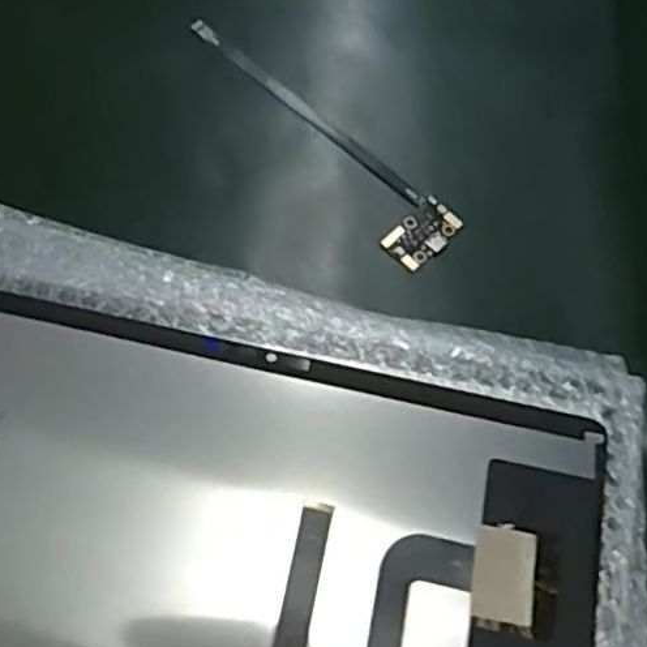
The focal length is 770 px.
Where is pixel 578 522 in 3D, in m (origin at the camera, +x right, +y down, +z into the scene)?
(0.088, 0.069, 0.272)

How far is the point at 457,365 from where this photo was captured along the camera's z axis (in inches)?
11.75

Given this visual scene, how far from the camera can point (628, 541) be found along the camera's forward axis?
0.279 m

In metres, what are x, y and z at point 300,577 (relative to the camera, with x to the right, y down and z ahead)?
(-0.008, 0.086, 0.260)

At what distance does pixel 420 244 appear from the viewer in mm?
358

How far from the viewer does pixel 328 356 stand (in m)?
0.297

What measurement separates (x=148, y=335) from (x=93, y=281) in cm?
3.5

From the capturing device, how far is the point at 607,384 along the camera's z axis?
29.9cm

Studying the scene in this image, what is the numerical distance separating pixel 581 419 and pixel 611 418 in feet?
0.043

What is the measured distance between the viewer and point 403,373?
29.6 cm

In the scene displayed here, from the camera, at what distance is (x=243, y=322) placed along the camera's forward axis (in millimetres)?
300

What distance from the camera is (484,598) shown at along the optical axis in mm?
259

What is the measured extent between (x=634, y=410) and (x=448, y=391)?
0.070 meters

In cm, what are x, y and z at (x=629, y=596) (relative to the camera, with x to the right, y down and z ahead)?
(10.5, 9.5, 27.3)

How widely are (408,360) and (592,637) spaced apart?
11.3 centimetres

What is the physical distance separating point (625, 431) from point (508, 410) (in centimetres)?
4.4

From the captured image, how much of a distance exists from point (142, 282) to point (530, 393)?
156 mm

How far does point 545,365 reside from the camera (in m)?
0.301
